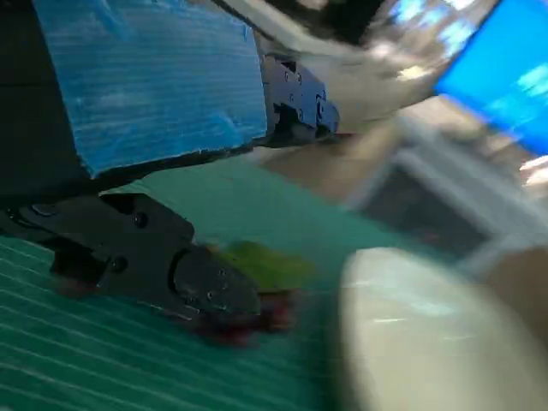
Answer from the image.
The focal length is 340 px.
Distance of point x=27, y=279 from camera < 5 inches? nope
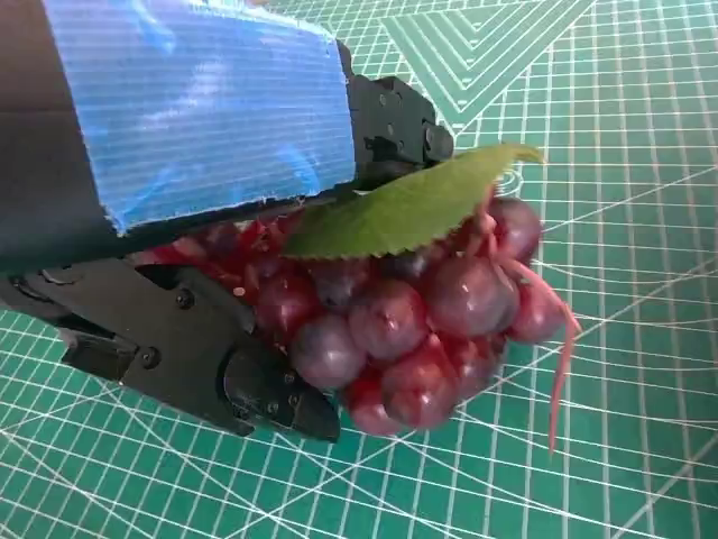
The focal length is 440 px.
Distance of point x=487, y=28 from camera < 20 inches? yep
